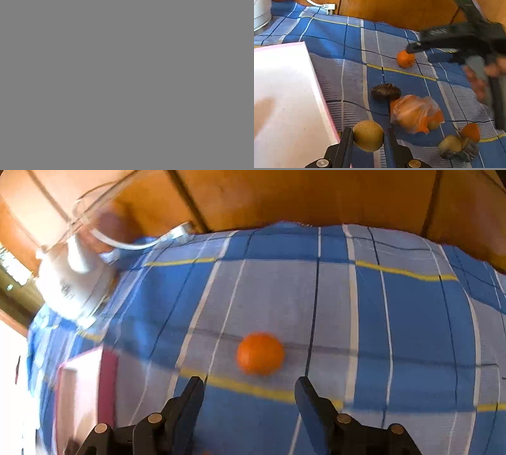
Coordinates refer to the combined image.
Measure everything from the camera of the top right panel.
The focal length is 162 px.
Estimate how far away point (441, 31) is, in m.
0.188
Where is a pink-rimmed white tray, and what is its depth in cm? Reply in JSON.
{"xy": [269, 75], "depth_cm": 22.0}
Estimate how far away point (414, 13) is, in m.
0.474
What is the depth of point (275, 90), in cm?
20.6
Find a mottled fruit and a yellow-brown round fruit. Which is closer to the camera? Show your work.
Mottled fruit: pixel (454, 146), depth ≈ 20.2 cm
Yellow-brown round fruit: pixel (369, 135), depth ≈ 11.6 cm
Comparison: 11.6 < 20.2
Closer: yellow-brown round fruit
